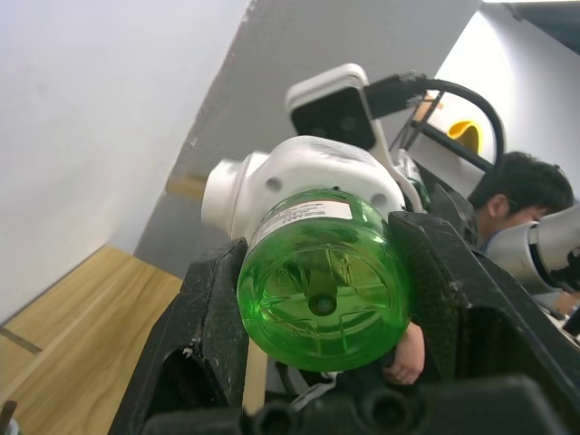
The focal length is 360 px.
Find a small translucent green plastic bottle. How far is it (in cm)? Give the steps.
Location: (324, 294)
Endpoints: (242, 315), (394, 252)
Span in the image = √((394 - 242)² + (315 - 252)²) = 165 px
True span ≈ 4.1 cm
Depth = focal length × true span / span in the image = 360 × 4.1 / 165 = 8.9 cm
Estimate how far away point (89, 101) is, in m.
0.260
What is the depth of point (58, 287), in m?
0.355
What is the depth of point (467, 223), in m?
0.206
